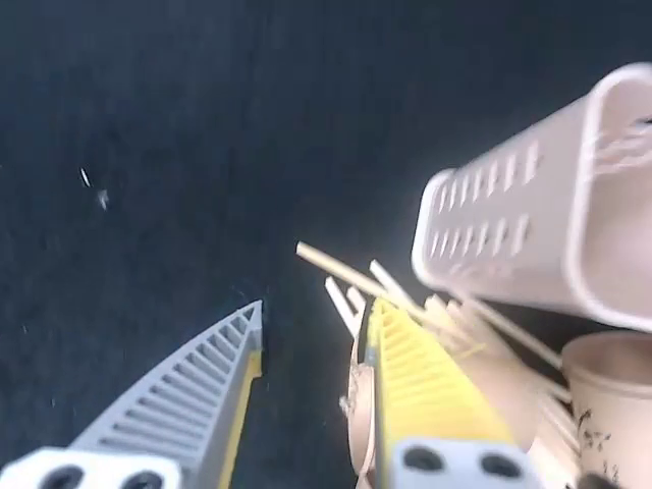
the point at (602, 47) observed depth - 29 centimeters
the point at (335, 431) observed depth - 30 centimeters
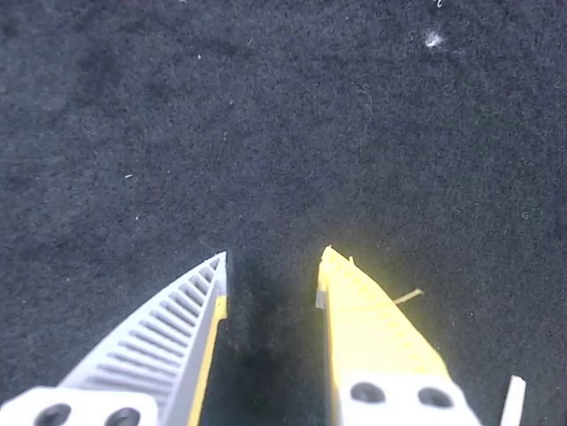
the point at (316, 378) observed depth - 16 centimeters
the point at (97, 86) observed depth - 14 centimeters
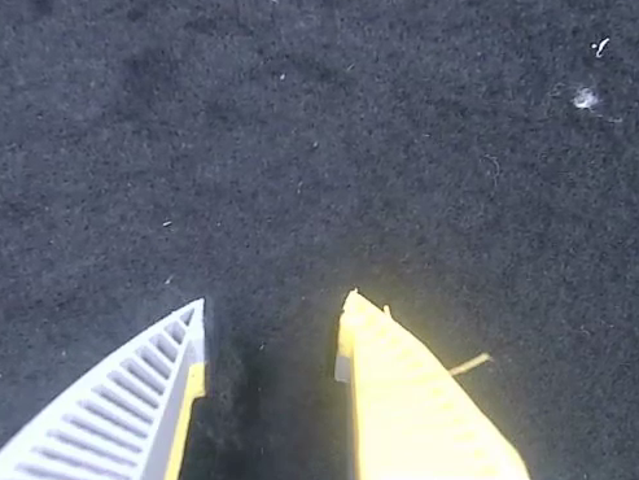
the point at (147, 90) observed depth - 15 centimeters
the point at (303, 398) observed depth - 16 centimeters
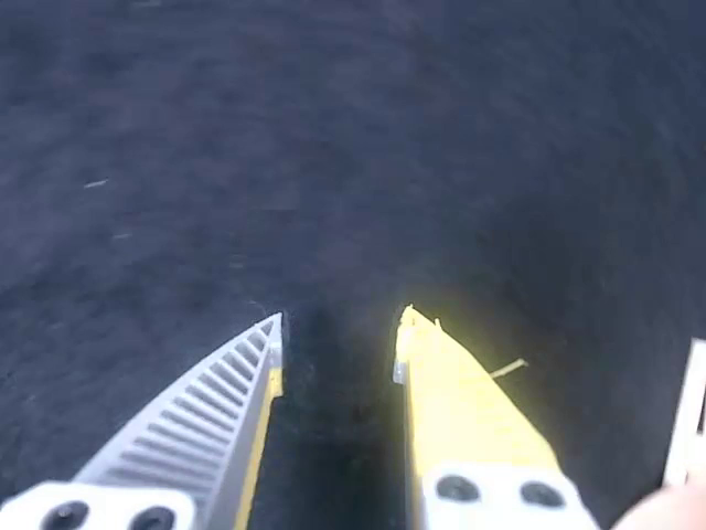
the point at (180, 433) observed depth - 9 centimeters
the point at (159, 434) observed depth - 9 centimeters
